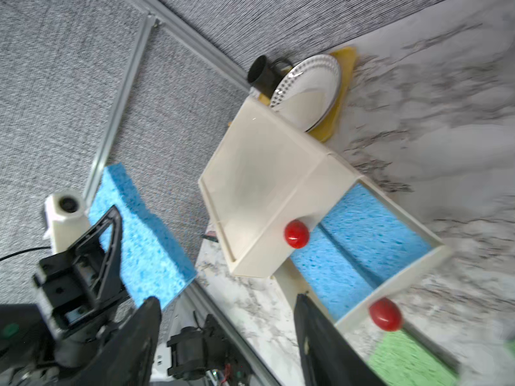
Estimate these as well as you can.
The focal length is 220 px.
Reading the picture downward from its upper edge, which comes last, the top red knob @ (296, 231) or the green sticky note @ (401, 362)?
The green sticky note.
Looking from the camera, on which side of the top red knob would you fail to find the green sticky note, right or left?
Left.
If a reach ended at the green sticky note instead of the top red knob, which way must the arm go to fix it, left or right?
Left.
